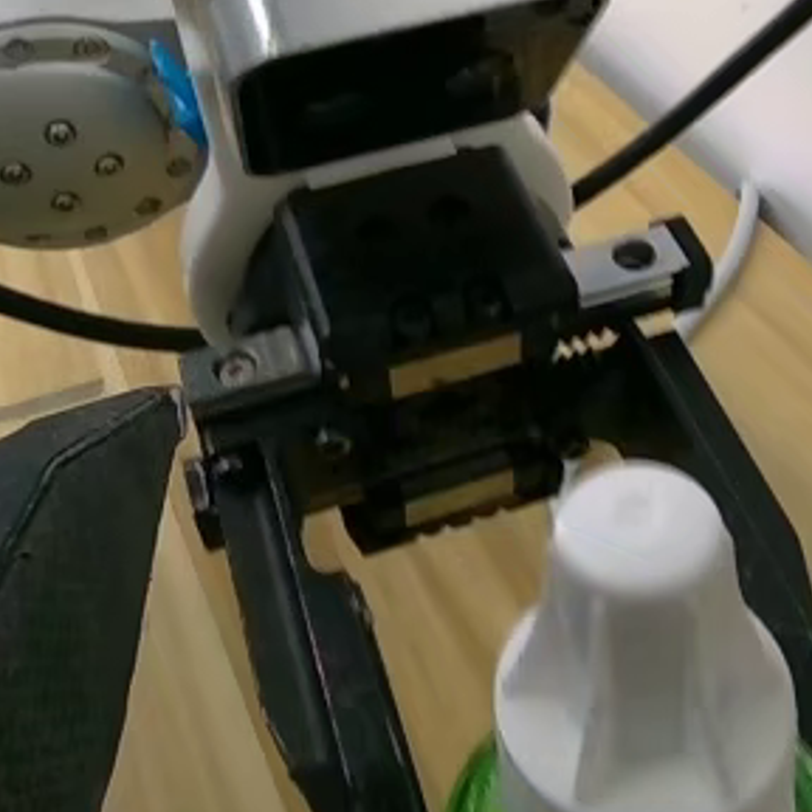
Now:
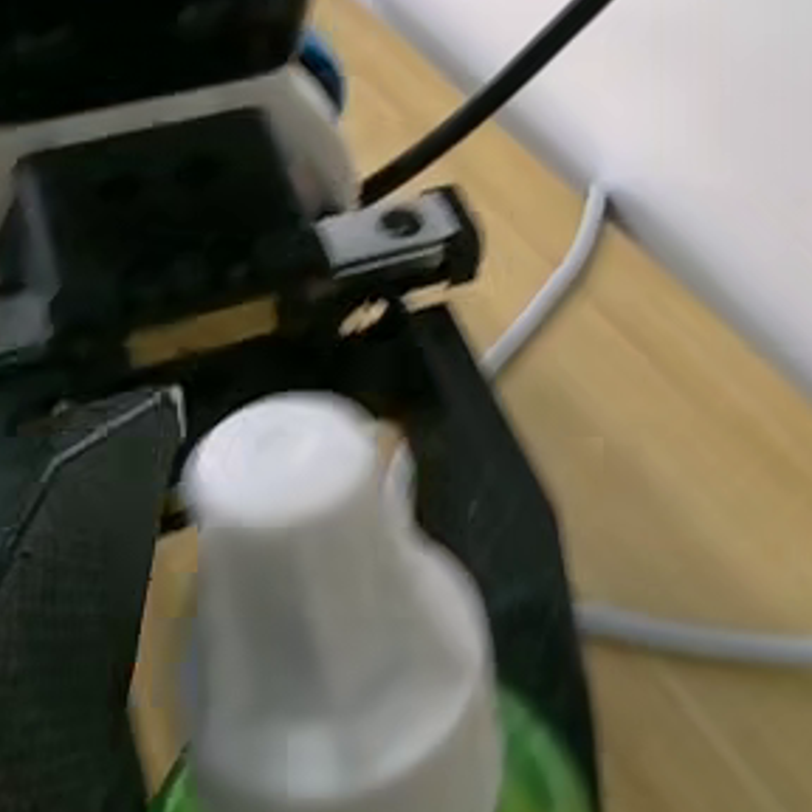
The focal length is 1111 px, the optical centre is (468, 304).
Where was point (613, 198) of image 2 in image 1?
[766, 198]
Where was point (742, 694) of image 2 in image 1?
out of view
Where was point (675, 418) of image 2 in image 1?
out of view
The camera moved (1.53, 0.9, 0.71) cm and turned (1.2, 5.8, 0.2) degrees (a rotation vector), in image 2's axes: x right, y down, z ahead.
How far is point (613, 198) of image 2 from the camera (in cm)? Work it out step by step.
Match in image 1: (766, 198)
Lens distortion: small
Corrected for the turn = (766, 198) rotated by (-1.2, -5.8, -0.2) degrees = (648, 223)
Shift in x = 648 - 613 = 35 px
Pixels from centre = 648 - 468 = 180 px
Depth = (focal length * move right - pixels from centre * move ahead) / shift = (1111 * 1.53 - 180 * 0.71) / 35 = (1699.83 - 127.8) / 35 = 1572.03 / 35 = 44.9 cm
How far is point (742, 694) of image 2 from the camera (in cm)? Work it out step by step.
Match in image 1: out of view, so can't triangulate
Depth by eye: about 27.4 cm
